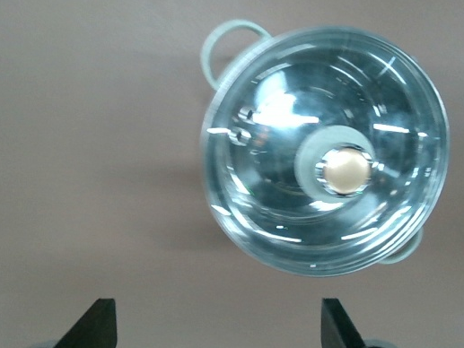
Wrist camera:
Align with the beige knob: left or right?
Answer:
Right
wrist camera vertical offset from the gripper axis to the beige knob
Answer:
5.8 cm up
What's the straight-line gap from fingertip to the pale loop handle located at (235, 24)?
Answer:
About 24.8 cm
What's the z-distance of the beige knob from the camera?
Answer:
About 27.8 cm
